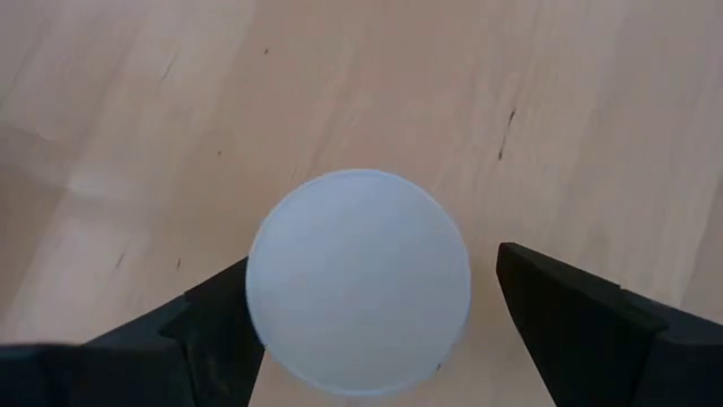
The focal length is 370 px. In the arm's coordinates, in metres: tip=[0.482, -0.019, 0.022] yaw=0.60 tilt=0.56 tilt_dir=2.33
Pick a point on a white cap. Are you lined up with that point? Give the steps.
White cap: at (358, 280)
Spot straight below the gripper: (397, 264)
Error right in the image: about -0.008 m
Error up in the image: about -0.004 m
Image right, in the arm's axes = (cos(yaw), sin(yaw)) = (cos(0.60), sin(0.60)) = (0.825, 0.565)
Image up, in the arm's axes = (-sin(yaw), cos(yaw)) = (-0.565, 0.825)
Move = error right * image right + error up * image up = -0.008 * (0.825, 0.565) + (-0.004) * (-0.565, 0.825) = (-0.004, -0.008) m
New position = tip + move = (0.482, -0.019) + (-0.004, -0.008) = (0.478, -0.027) m
Distance to move = sqrt((-0.004)^2 + (-0.008)^2) = 0.009 m
Lined up (within 0.02 m)? 0.009 < 0.02, so yes
